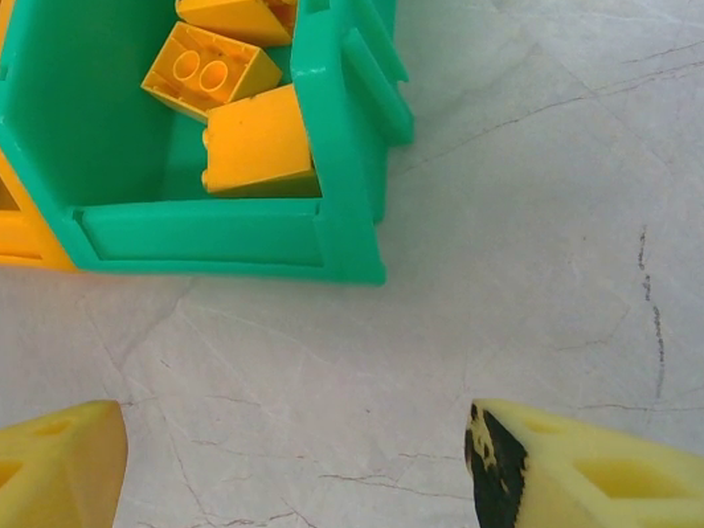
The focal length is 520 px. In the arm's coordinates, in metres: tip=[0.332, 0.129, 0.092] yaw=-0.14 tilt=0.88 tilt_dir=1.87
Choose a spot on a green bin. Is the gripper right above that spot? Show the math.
Green bin: at (213, 236)
Spot straight below the gripper: (412, 414)
Error right in the picture ~ -0.047 m
Error up in the picture ~ 0.054 m
Picture right, in the arm's axes = (cos(yaw), sin(yaw)) = (cos(-0.14), sin(-0.14)) = (0.990, -0.140)
Picture up, in the arm's axes = (-sin(yaw), cos(yaw)) = (0.140, 0.990)
Move = error right * picture right + error up * picture up = -0.047 * (0.990, -0.140) + 0.054 * (0.140, 0.990) = (-0.039, 0.060) m
New position = tip + move = (0.332, 0.129) + (-0.039, 0.060) = (0.293, 0.189) m
Distance to move = sqrt((-0.039)**2 + 0.060**2) = 0.072 m
Lined up (within 0.02 m)? 0.072 >= 0.02, so no
